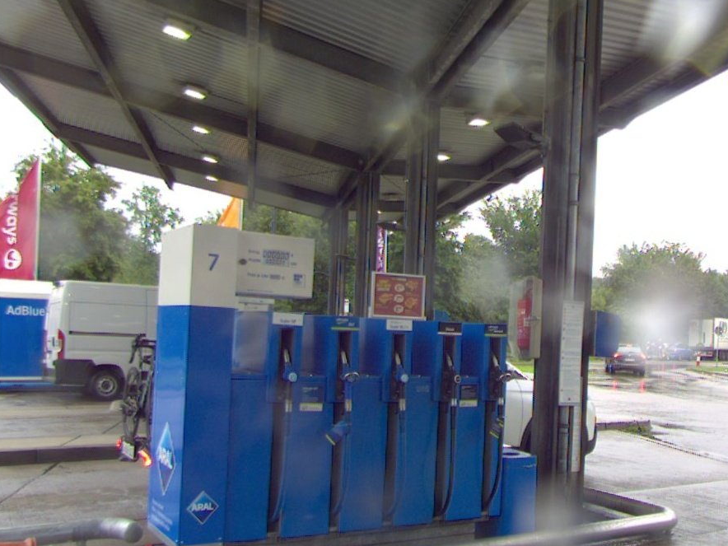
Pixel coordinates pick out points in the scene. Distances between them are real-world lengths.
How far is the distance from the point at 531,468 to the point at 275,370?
2501 millimetres

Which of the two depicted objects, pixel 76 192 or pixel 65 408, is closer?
pixel 65 408

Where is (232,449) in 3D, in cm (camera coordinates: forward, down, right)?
(477, 100, -77)

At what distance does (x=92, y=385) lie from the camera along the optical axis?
57.3 ft

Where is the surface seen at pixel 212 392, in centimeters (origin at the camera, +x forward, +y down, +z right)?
(471, 67, -86)

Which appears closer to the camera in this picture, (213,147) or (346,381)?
(346,381)

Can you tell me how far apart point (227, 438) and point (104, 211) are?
134 ft

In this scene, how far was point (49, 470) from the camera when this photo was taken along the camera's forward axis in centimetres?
819

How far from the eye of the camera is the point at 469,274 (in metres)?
59.9

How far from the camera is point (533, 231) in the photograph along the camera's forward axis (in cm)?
643

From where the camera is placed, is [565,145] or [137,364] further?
[565,145]

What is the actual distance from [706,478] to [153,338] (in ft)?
19.3

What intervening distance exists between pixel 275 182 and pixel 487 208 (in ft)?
140

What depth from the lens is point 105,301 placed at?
17.7 meters

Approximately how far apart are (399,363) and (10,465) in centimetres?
512

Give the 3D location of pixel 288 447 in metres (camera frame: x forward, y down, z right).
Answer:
(4.93, 1.02, -0.45)

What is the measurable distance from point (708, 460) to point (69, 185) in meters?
39.2

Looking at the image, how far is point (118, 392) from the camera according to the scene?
8.10m

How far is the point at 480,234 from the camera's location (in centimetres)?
6604

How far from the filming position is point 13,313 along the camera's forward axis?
762 inches

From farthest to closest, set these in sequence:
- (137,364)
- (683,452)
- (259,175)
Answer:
(259,175)
(683,452)
(137,364)

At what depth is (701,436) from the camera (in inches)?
467

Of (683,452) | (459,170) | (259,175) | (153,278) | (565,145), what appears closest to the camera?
(153,278)
